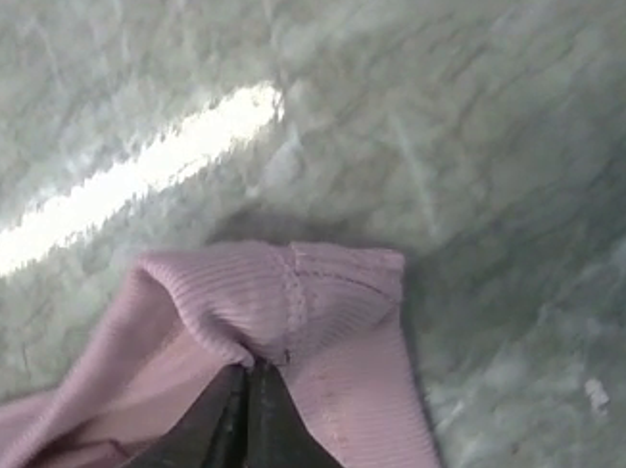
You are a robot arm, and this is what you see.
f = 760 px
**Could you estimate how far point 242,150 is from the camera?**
16.6 cm

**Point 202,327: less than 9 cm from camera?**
no

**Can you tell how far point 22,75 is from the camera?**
17.2 cm

